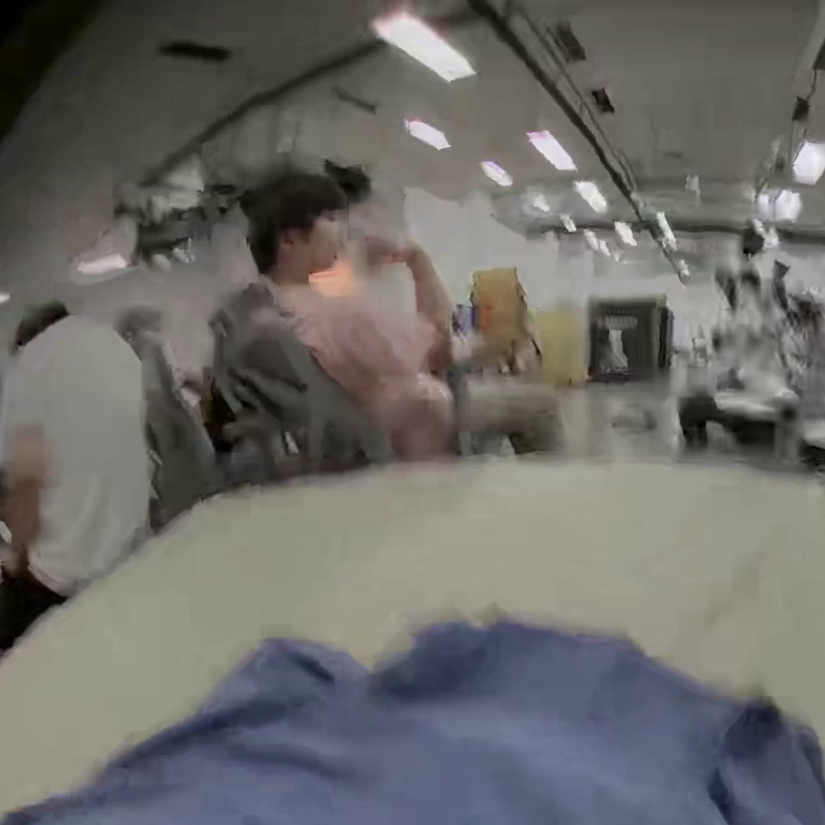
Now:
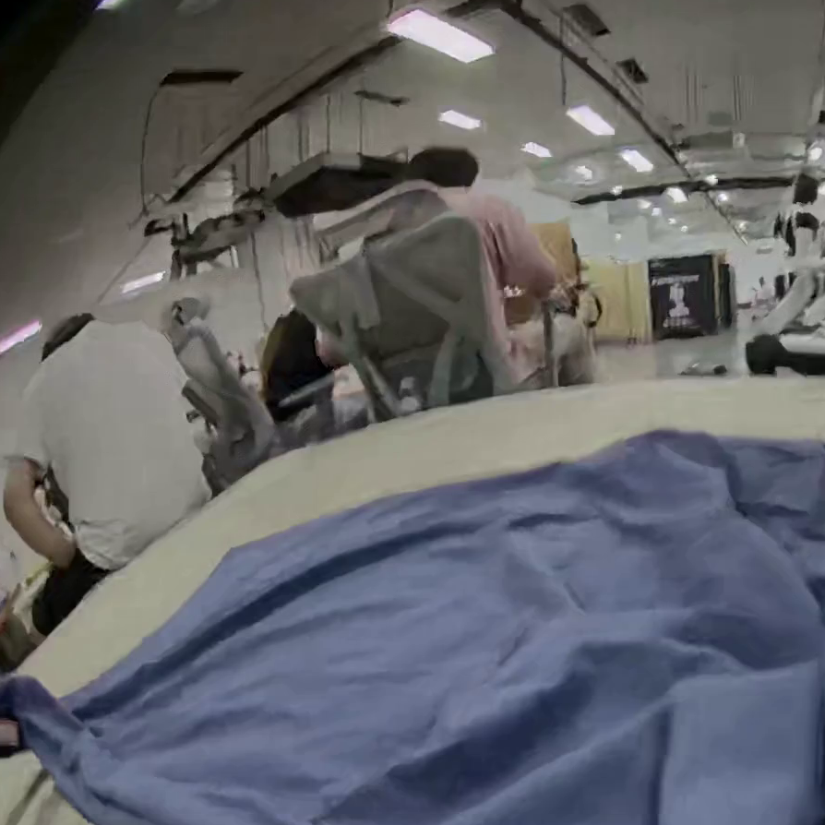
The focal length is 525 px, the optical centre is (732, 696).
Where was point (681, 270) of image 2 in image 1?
[622, 313]
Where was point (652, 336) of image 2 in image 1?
[587, 378]
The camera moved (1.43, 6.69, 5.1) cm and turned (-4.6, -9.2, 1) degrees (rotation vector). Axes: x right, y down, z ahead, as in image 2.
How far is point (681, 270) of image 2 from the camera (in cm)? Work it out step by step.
Same point in image 1: (622, 313)
Lens distortion: too large to triangulate
Depth by eye: about 538.7 cm
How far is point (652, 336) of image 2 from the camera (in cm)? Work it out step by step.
Same point in image 1: (587, 378)
Lens distortion: too large to triangulate
Depth by eye: about 596.3 cm
